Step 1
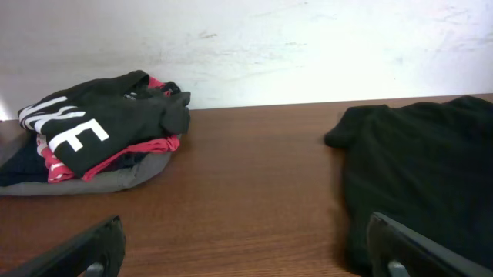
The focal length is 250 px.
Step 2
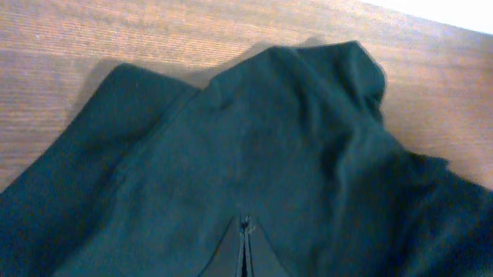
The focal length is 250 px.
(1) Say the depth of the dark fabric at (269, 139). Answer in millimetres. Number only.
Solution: 248
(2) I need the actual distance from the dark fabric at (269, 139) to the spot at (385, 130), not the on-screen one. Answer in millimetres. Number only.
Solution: 158
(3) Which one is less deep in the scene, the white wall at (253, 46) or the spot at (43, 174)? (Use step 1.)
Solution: spot at (43, 174)
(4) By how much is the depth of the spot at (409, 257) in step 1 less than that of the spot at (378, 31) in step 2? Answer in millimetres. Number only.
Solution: 315
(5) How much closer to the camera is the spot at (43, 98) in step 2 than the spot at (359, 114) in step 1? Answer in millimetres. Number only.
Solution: 330
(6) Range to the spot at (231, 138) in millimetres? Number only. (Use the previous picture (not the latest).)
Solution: 493
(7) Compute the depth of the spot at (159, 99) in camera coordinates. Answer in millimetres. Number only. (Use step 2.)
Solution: 216
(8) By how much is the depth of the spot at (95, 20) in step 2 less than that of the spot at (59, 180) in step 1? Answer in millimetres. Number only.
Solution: 126
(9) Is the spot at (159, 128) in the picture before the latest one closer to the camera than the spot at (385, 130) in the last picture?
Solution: no
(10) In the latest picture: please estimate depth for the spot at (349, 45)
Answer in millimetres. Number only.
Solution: 305
